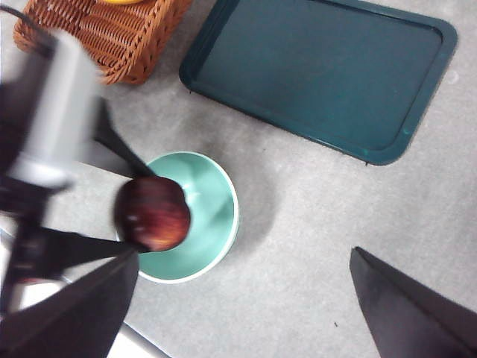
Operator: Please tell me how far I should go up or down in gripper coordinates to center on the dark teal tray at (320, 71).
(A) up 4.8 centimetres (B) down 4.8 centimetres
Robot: A
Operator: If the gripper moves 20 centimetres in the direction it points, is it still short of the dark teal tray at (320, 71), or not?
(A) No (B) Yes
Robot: B
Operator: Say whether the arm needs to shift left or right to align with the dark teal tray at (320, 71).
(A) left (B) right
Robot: B
